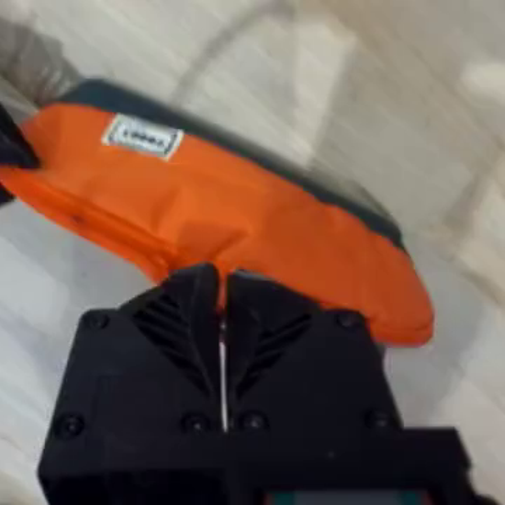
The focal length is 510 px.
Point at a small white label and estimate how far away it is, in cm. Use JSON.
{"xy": [133, 133], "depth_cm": 26.1}
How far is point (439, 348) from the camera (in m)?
0.318
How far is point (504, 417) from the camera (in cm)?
32.8
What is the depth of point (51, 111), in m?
0.269
